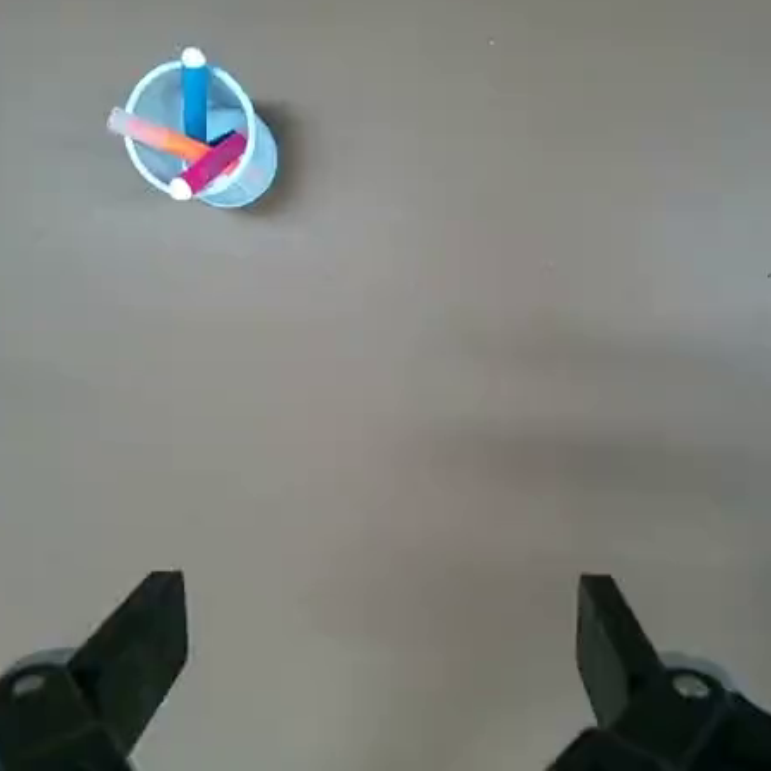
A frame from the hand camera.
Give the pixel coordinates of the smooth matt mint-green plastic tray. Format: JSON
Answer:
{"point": null}
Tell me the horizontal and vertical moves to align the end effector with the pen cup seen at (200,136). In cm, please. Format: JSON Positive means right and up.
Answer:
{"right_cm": -16.2, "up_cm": 17.8}
